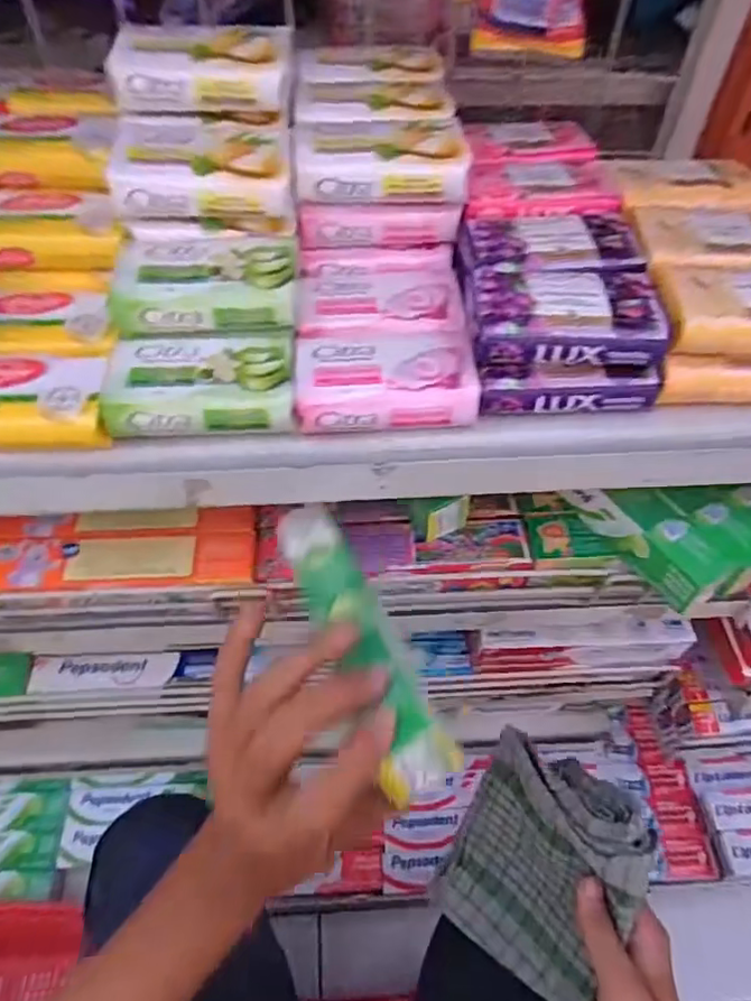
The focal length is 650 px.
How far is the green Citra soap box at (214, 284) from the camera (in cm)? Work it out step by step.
Edges: (110, 287), (295, 281)
Physical size: about 8.6 cm
Size in pixels = sqrt((295 - 110)^2 + (287 - 281)^2) = 185 px
Distance = focal length * physical size / size in pixels = 650 * 8.6 / 185 = 30.2 cm
